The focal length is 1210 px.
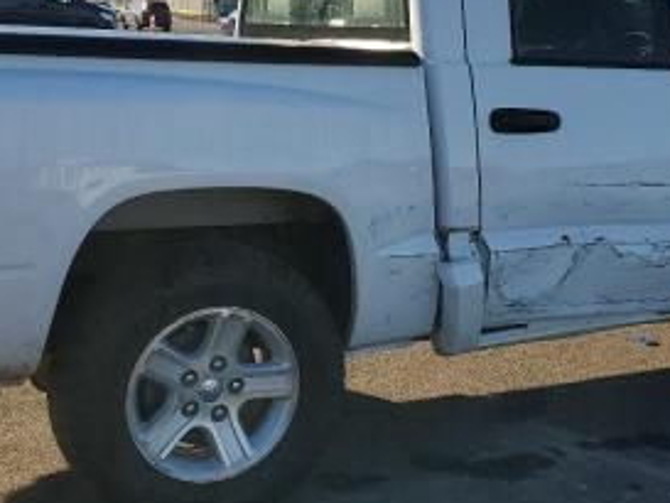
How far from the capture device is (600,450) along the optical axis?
458 centimetres

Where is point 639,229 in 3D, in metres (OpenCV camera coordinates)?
(1.11, -0.08, 4.36)

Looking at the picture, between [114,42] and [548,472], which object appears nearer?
[114,42]

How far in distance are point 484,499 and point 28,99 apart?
6.57ft

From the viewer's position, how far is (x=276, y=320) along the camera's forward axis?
380 cm

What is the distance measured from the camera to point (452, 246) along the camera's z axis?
13.2ft

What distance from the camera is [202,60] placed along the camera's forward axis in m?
3.57

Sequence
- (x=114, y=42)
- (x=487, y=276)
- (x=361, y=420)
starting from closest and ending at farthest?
(x=114, y=42) → (x=487, y=276) → (x=361, y=420)

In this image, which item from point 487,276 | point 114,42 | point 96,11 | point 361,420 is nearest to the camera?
point 114,42

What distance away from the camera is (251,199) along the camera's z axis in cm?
386

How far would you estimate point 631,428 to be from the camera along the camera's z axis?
4.84 metres

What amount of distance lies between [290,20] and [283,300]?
1.80 m

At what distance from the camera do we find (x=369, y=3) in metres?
4.51

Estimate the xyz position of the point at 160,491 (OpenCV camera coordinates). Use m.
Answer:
(-0.53, 0.74, 3.74)

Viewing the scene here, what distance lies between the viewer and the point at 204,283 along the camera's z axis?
3689 mm

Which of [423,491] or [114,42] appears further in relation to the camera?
[423,491]

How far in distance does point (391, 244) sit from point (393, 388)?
1.54 metres

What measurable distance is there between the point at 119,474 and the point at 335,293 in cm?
95

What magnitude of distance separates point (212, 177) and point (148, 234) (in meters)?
0.35

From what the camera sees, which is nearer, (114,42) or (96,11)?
(114,42)

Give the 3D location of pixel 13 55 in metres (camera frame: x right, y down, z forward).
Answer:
(-0.87, -0.54, 3.34)

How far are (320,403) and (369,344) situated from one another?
287mm

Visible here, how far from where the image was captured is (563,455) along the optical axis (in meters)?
4.52
